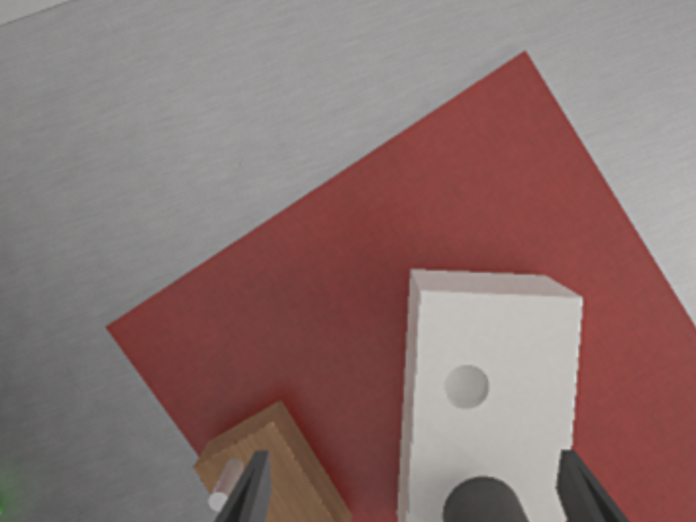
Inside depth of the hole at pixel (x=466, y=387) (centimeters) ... 0.8
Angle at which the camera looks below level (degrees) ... 80
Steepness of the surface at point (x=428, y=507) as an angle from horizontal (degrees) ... 0
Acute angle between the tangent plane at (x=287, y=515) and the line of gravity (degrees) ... 90
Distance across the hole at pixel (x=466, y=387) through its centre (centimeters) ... 2.2
